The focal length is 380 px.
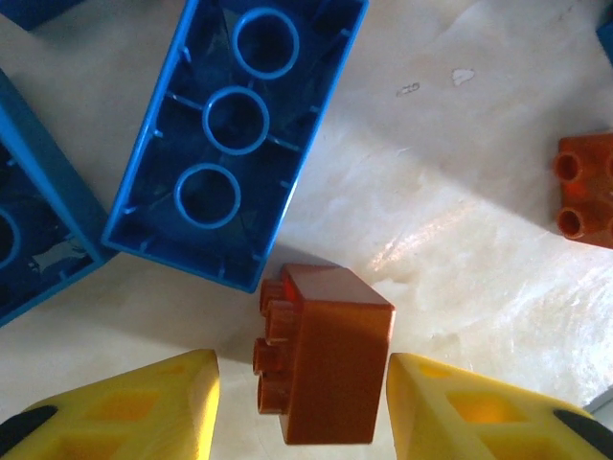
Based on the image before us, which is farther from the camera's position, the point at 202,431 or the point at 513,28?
the point at 513,28

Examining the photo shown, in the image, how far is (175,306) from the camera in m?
0.099

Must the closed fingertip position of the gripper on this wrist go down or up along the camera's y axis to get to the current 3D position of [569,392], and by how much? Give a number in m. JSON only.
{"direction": "down", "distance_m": 0.020}

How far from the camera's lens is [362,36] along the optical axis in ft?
0.318

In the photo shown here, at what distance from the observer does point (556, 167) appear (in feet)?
0.359

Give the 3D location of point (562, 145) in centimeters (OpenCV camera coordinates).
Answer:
(7.8, -2.6, 11.0)

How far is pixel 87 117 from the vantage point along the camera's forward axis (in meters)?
0.088

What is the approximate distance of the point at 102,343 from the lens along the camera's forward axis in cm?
9.7

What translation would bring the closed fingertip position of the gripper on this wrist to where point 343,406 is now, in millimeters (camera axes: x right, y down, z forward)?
(8, 1, -17)

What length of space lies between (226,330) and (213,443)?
3.5 centimetres

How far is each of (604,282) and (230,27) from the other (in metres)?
0.138

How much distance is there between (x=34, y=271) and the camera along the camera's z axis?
8.0 cm

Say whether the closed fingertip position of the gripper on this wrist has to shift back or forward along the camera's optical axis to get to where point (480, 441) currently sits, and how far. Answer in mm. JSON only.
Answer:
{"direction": "back", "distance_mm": 38}

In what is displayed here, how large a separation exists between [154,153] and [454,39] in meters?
0.084

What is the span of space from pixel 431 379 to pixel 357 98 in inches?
2.77

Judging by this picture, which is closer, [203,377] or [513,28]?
[203,377]

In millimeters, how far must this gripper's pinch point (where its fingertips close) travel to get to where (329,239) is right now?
35

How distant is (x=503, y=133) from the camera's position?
10.8cm

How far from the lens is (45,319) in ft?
0.308

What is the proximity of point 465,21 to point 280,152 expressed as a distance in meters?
0.064

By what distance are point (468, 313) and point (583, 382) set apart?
5.4 cm

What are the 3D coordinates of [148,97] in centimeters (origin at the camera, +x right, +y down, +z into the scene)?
(-3.6, -3.3, 9.0)

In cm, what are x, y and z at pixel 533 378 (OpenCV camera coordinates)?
(7.8, 4.8, 12.4)

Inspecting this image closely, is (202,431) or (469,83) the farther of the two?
(469,83)

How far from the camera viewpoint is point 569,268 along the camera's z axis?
12.0 cm
